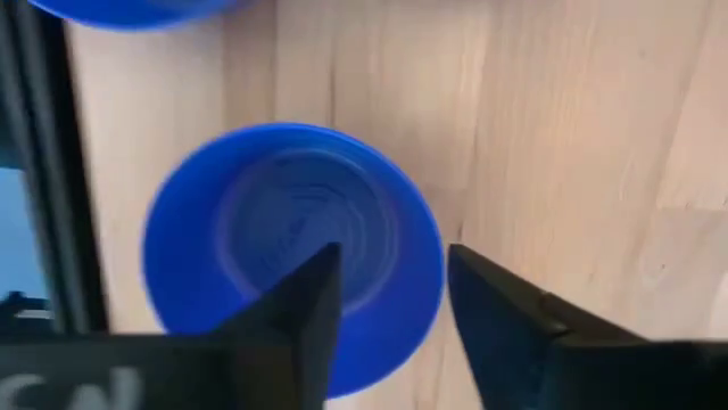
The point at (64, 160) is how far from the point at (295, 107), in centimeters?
Just about 13.4 cm.
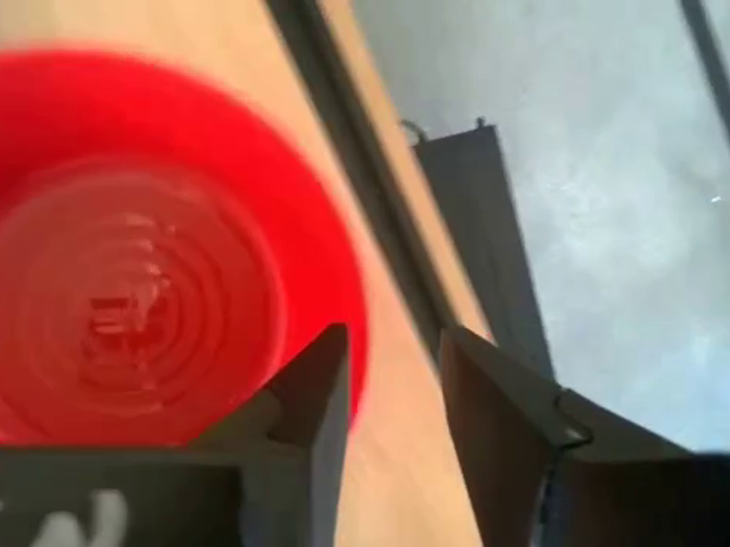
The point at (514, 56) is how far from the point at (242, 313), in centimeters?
Just about 114.7 cm.
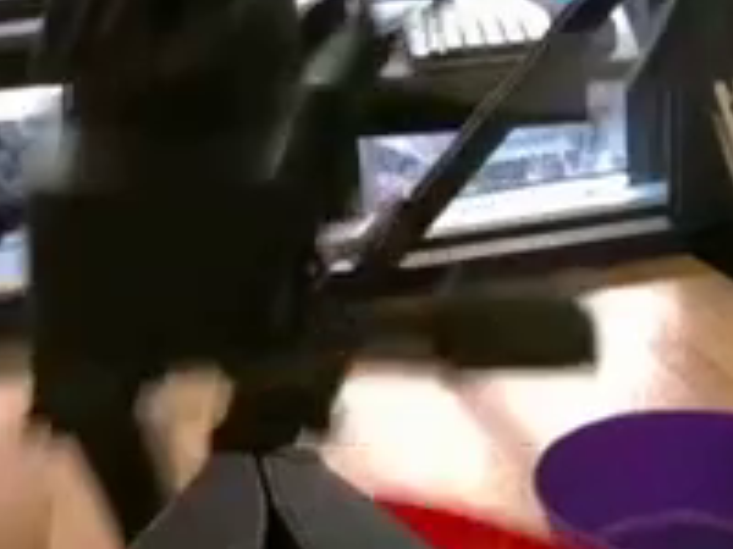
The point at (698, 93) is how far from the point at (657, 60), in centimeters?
Just about 3.6 cm.
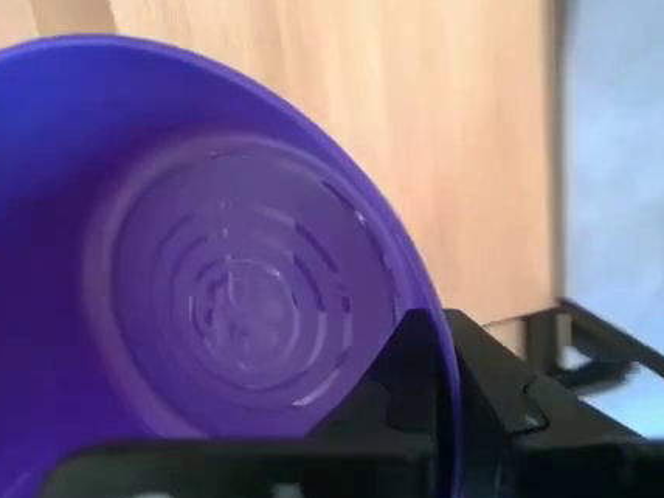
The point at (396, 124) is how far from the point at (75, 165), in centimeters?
Just about 17.7 cm.
